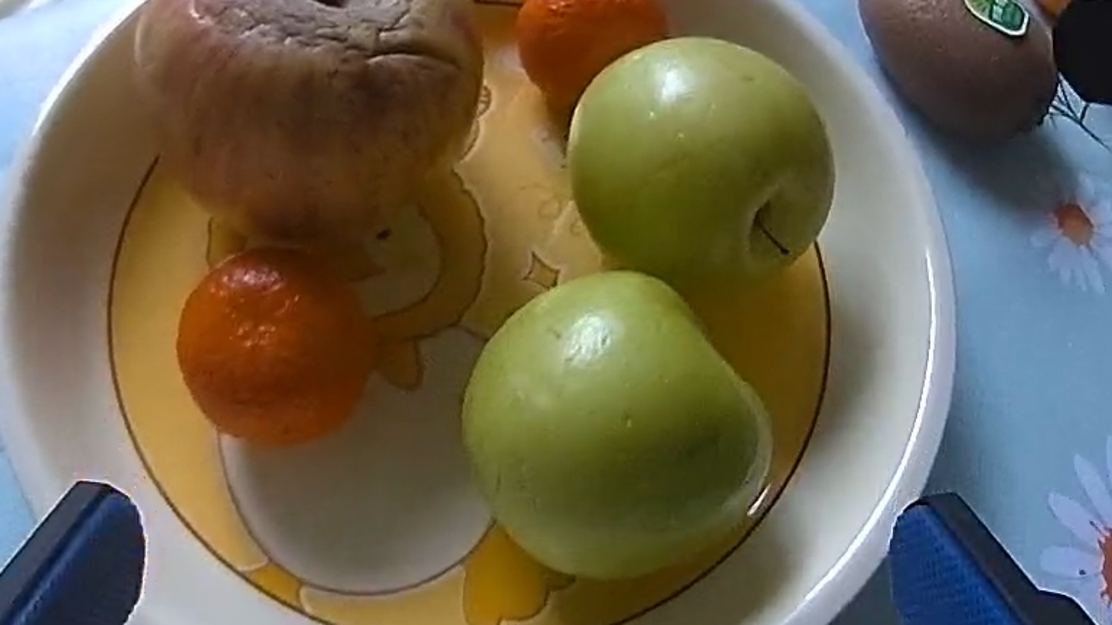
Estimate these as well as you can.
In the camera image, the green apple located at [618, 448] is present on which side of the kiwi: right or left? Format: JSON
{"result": "left"}
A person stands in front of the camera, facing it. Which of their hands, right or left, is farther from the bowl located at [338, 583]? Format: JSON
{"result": "left"}
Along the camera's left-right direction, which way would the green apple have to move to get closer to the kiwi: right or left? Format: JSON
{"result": "right"}
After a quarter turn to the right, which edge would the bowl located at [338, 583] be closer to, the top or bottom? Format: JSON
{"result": "top"}
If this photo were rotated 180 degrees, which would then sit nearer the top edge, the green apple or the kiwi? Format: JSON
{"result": "the green apple"}
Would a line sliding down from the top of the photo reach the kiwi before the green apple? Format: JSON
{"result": "yes"}
